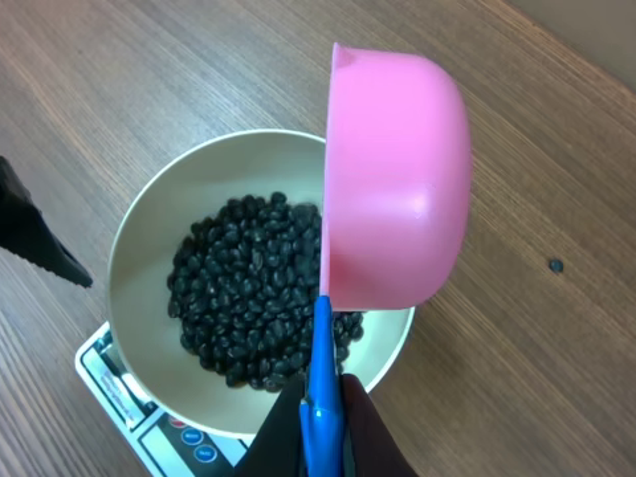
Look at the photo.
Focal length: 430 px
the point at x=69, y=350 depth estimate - 32.8 centimeters.
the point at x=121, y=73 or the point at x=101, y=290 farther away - The point at x=121, y=73.
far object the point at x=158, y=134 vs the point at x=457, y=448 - The point at x=158, y=134.
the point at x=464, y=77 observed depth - 36.8 centimeters.
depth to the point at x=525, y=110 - 35.5 centimeters.
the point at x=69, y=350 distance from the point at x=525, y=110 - 41.2 centimeters.
